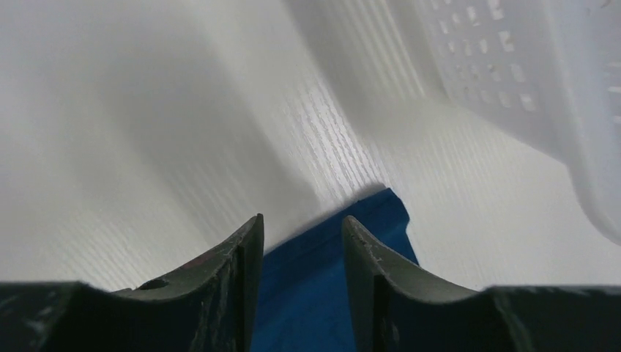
Estimate depth: point (138,119).
Roughly 6.0 inches.
Tell me which of point (112,176) and point (496,84) sits nearer to the lens.
Point (496,84).
What's the camera's distance to point (252,282)?
Roughly 4.8 inches.
